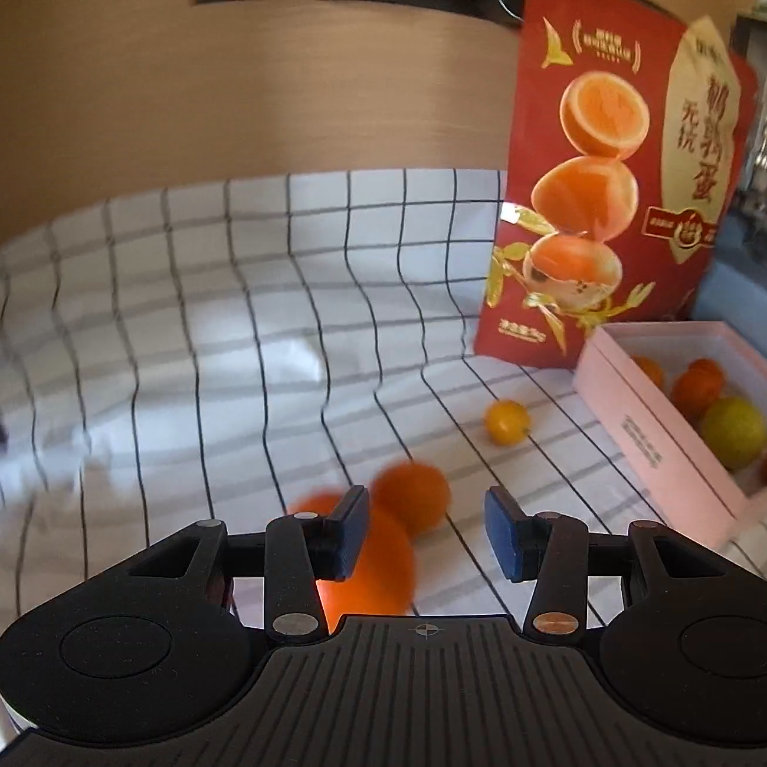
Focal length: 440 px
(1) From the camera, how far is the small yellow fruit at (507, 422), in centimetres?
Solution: 31.5 cm
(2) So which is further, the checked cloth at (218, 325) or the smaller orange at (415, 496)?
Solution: the checked cloth
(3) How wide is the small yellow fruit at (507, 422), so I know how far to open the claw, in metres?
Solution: 0.036 m
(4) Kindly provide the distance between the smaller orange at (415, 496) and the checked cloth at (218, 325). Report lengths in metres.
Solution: 0.176 m
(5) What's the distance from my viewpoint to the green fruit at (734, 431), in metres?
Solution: 0.299 m
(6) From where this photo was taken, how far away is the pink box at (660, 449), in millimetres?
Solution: 290 mm
